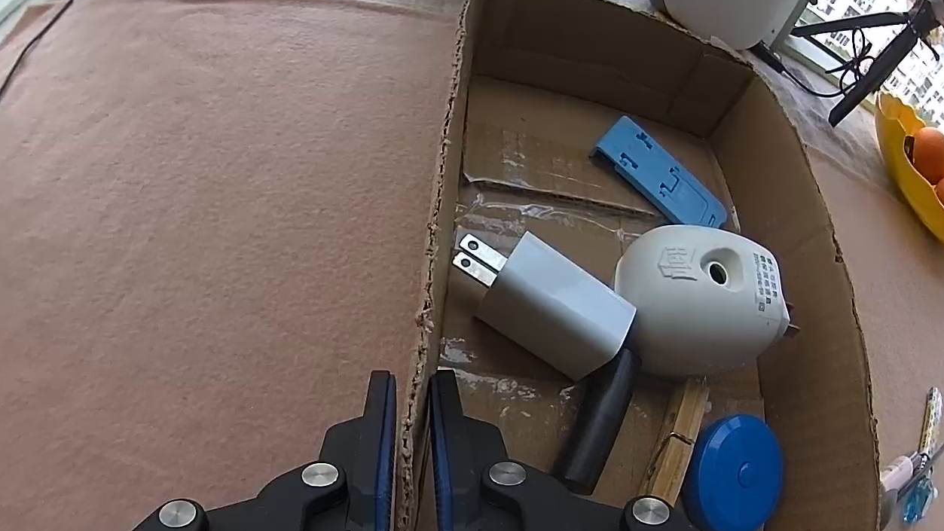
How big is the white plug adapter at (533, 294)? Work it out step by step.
Actual span ≈ 6.3 cm
Endpoints: (459, 244), (618, 352)
Span in pixels = √((618 - 459)² + (352 - 244)²) = 192 px
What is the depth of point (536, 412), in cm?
15.2
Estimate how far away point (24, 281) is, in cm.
15.9
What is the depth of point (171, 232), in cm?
17.8
